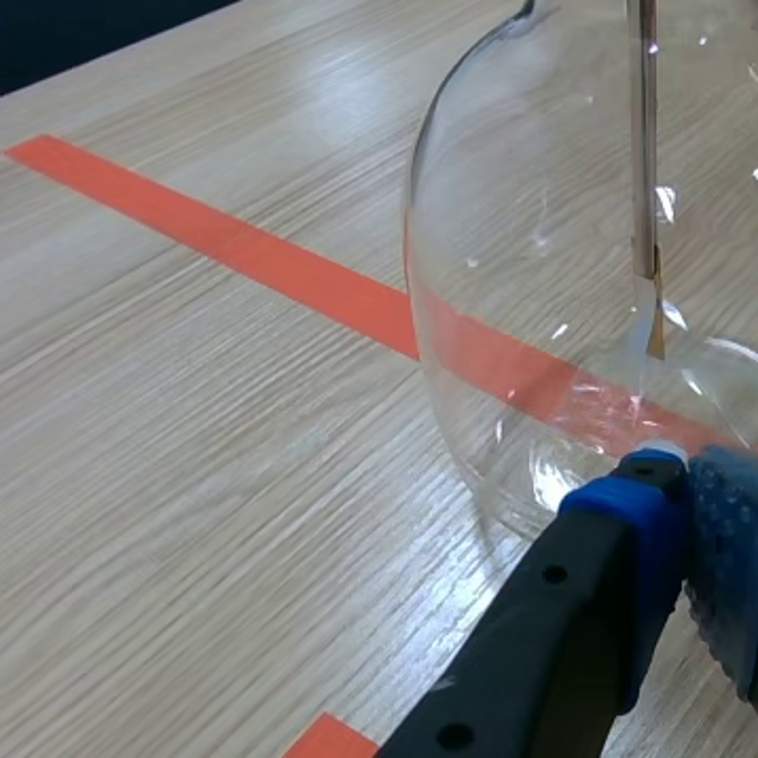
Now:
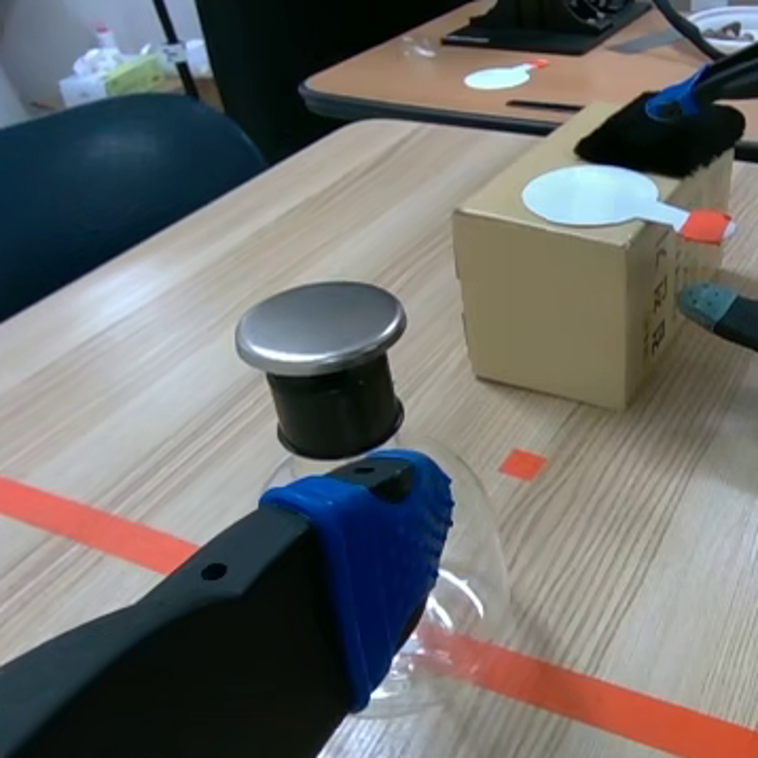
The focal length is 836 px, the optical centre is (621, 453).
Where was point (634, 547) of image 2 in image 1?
out of view
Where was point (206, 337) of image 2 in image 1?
[415, 44]
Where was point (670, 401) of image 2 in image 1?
out of view
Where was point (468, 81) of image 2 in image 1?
out of view
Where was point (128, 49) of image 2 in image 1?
out of view
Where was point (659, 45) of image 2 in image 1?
out of view
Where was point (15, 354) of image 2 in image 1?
[190, 53]
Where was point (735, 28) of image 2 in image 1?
out of view
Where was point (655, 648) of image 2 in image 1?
out of view
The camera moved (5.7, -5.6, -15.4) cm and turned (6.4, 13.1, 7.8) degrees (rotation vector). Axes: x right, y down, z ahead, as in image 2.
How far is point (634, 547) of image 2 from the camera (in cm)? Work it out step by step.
In image 1: out of view, so can't triangulate
Depth by eye: about 38.5 cm
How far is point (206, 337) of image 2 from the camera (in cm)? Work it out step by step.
In image 1: (415, 44)
Lens distortion: small
Corrected for the turn = (415, 44) rotated by (-6.4, -13.1, -7.8) degrees = (160, 168)
Disparity in y = 168 - 337 = -169 px
Pixels from centre = 168 - 453 = -285 px
Depth = (focal length * move down - pixels from centre * move ahead) / disparity = (836 * (-5.6) - (-285) * (-15.4)) / (-169) = (-4681.6 - 4389) / (-169) = -9070.6 / (-169) = 53.7 cm
